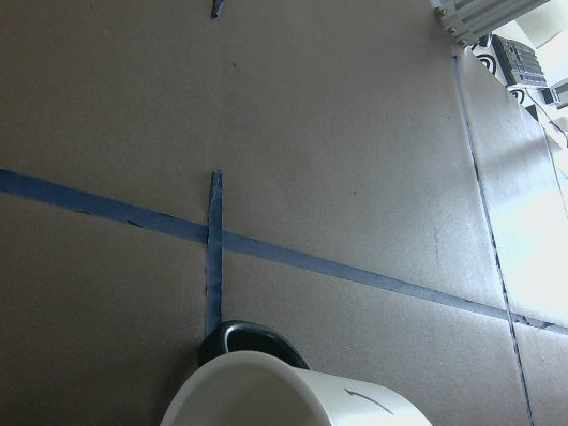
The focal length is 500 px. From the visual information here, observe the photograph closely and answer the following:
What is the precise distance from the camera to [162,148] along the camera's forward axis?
0.819 feet

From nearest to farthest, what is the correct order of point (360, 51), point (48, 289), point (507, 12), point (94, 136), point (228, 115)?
point (48, 289) < point (94, 136) < point (228, 115) < point (360, 51) < point (507, 12)

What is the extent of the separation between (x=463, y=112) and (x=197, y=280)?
478 millimetres

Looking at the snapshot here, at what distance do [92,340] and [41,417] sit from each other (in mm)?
32

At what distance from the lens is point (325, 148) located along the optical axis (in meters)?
0.359

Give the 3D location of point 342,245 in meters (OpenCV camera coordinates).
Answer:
(0.040, 0.022, 0.338)

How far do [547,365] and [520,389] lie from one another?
0.098m

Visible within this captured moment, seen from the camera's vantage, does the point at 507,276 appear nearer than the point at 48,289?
No

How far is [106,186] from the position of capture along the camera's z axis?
219 mm

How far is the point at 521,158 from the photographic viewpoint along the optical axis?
743 millimetres

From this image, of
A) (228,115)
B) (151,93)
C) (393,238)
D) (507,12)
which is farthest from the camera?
(507,12)

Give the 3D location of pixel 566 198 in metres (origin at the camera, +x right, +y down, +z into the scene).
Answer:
(0.499, -0.026, 0.885)

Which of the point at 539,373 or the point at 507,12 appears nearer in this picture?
the point at 539,373

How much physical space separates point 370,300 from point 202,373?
179 mm

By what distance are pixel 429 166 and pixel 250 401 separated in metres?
0.345

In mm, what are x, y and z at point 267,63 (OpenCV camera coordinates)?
(-11, -101, 338)

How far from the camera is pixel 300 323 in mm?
285

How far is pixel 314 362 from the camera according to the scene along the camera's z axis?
28.5 centimetres

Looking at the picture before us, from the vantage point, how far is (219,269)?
0.253m

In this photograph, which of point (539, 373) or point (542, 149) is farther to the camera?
point (542, 149)

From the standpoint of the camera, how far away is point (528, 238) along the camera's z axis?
654 mm

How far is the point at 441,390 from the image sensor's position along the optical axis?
378mm

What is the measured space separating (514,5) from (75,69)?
58.0 cm
